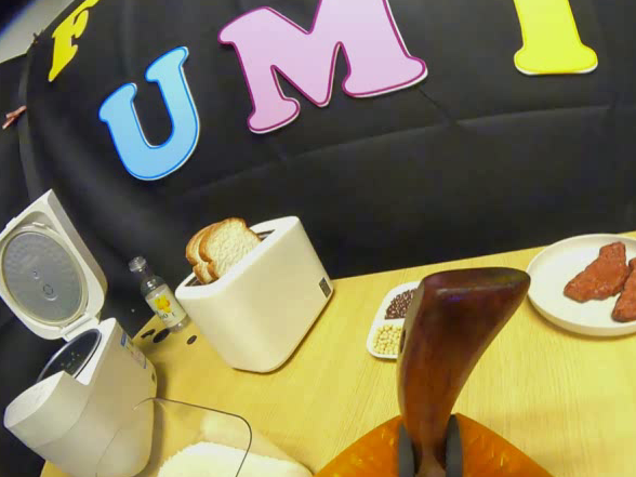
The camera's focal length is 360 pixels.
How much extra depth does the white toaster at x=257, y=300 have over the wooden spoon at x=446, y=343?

37.0 centimetres.

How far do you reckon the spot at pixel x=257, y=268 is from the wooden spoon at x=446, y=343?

39.8 centimetres.

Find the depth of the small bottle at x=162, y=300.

71.1 centimetres.

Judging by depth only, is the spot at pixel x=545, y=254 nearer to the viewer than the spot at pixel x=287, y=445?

No.

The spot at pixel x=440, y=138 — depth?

56.2 centimetres.

